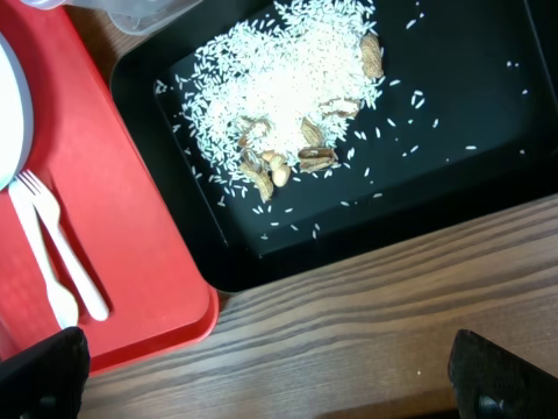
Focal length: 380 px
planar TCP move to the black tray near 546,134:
17.3 cm to the right, 1.7 cm up
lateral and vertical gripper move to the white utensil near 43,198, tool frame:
21.1 cm to the left, 6.5 cm down
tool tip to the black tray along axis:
16.0 cm
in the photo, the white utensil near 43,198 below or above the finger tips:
above
